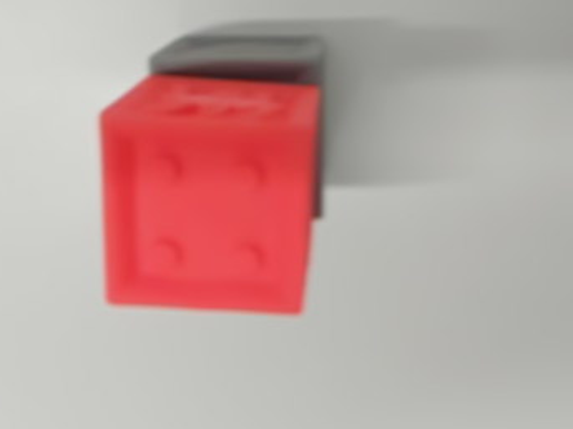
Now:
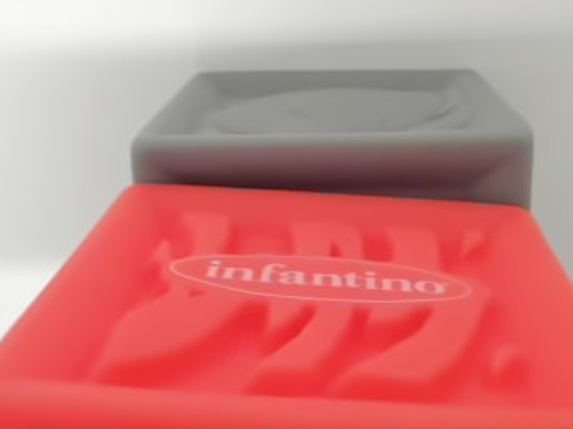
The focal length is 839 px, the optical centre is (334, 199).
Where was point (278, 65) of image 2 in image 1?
[223, 32]
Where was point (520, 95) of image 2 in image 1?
[348, 49]
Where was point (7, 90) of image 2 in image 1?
[83, 45]
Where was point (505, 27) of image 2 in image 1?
[338, 13]
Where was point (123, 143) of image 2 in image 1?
[142, 73]
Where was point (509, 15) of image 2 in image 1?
[339, 7]
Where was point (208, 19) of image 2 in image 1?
[187, 8]
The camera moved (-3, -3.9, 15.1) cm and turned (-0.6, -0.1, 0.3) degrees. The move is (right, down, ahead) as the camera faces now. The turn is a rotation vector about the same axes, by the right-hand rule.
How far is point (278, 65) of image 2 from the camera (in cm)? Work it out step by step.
In image 1: (223, 32)
Lens distortion: small
Corrected for the turn = (223, 32) rotated by (0.6, 0.1, -0.3) degrees = (223, 23)
Parallax in x = 223 - 278 = -55 px
Pixels from centre = 223 - 334 = -111 px
Depth = (focal length * move right - pixels from centre * move ahead) / parallax = (839 * (-3) - (-111) * 15.1) / (-55) = (-2517 - (-1676.1)) / (-55) = -840.9 / (-55) = 15.3 cm
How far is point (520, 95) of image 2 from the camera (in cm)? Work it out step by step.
In image 1: (348, 49)
Lens distortion: small
Corrected for the turn = (348, 49) rotated by (0.6, 0.1, -0.3) degrees = (349, 40)
Parallax in x = 349 - 520 = -171 px
Pixels from centre = 349 - 334 = 15 px
Depth = (focal length * move right - pixels from centre * move ahead) / parallax = (839 * (-3) - 15 * 15.1) / (-171) = (-2517 - 226.5) / (-171) = -2743.5 / (-171) = 16.0 cm
